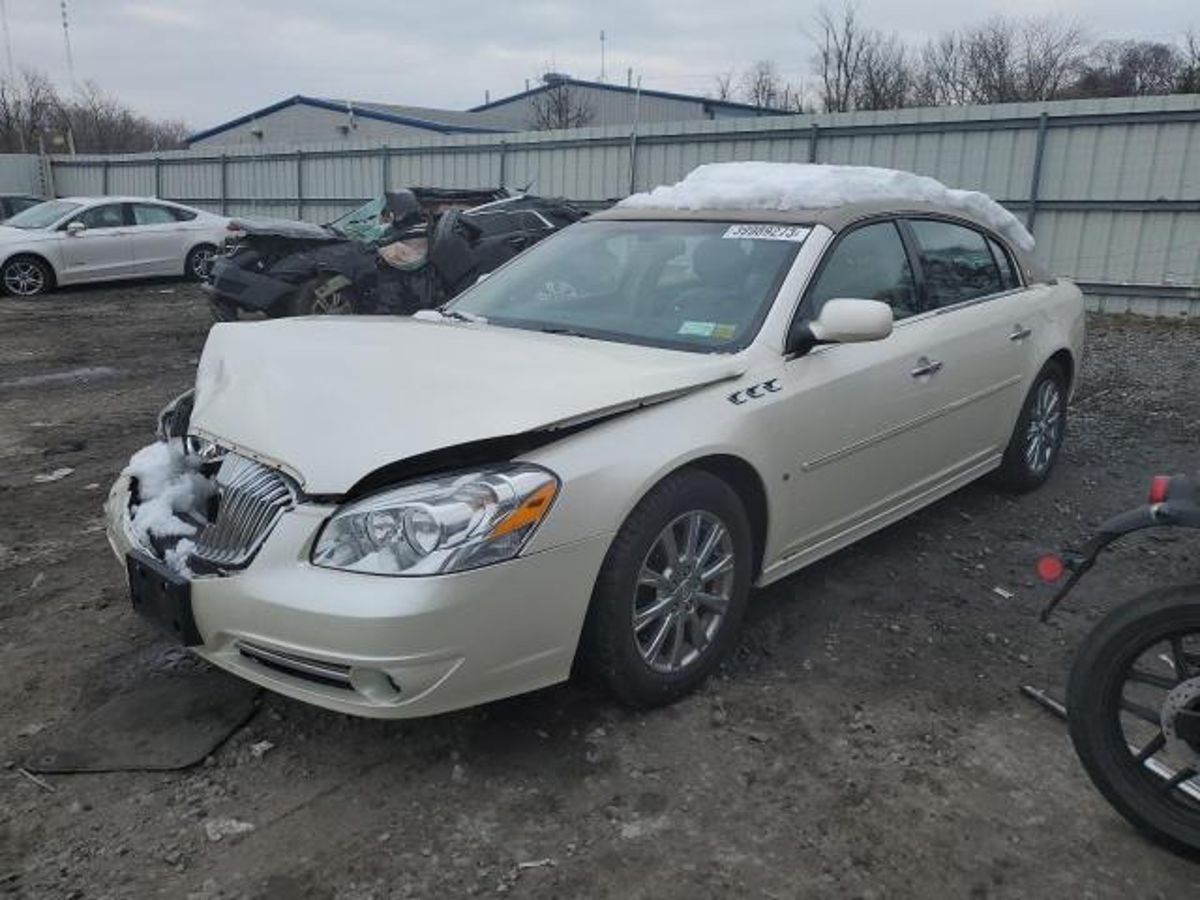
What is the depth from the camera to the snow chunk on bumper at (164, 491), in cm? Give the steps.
Edge pixels: (170, 439), (170, 540)
Physical size across the view ≈ 31.3 cm
Size in pixels = 540 − 439 = 101 px
Focal length ≈ 990 px
Depth = focal length × physical size / size in pixels = 990 × 31.3 / 101 = 306.8 cm
